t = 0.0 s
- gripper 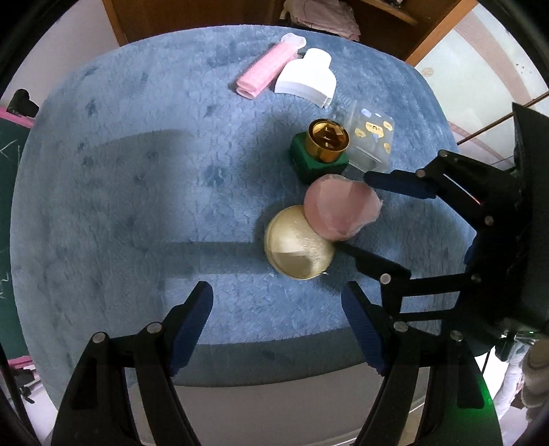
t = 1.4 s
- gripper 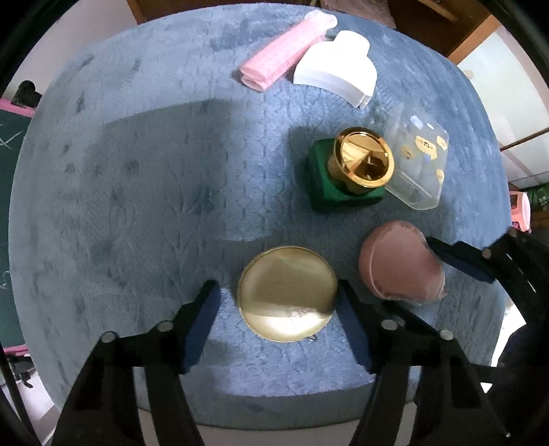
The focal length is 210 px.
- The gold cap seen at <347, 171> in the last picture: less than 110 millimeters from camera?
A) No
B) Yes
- B
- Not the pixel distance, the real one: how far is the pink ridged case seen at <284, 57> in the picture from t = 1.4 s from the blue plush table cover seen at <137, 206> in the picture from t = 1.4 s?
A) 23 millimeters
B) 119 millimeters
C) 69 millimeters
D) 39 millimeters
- B
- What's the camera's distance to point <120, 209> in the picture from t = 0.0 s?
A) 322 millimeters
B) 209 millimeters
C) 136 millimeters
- C
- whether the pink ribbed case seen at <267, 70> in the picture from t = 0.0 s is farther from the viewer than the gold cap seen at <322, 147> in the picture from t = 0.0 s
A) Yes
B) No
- A
